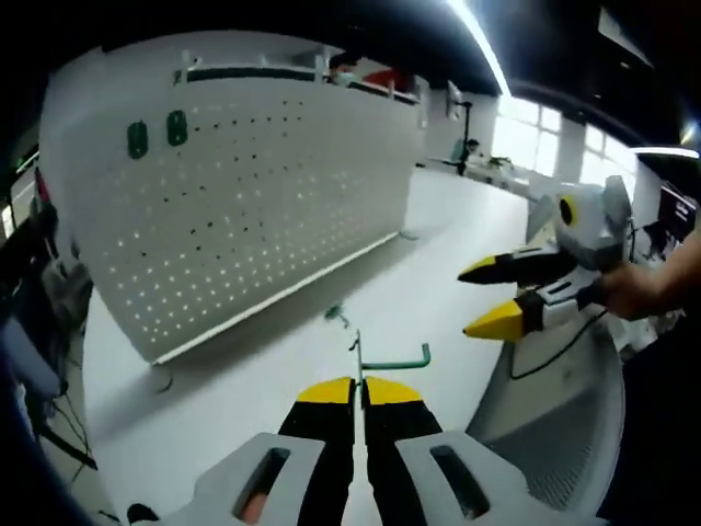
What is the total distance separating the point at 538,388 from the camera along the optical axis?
0.715 ft

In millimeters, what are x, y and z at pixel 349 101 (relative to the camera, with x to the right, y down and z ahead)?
(-7, -300, 341)

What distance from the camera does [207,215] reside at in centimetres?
25.7

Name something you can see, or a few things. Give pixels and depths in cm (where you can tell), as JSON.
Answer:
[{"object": "green hook", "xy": [388, 365]}, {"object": "pegboard", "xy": [253, 197], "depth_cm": 30.0}]

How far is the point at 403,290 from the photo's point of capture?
1.496 ft

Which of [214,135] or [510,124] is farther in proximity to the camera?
[510,124]

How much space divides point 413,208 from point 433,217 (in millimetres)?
103

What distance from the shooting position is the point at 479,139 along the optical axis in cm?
415.8

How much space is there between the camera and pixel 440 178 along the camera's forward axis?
61.40 inches

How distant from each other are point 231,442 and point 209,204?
300 millimetres

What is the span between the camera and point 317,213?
40.7cm

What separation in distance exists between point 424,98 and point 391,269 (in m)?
5.009

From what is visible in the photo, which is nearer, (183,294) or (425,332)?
(183,294)

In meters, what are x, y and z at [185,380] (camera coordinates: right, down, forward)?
(-0.249, 0.166, 0.249)

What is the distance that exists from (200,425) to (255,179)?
0.344 metres

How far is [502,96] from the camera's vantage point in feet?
10.795

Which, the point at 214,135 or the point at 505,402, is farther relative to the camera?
the point at 505,402

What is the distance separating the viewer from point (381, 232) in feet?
1.993
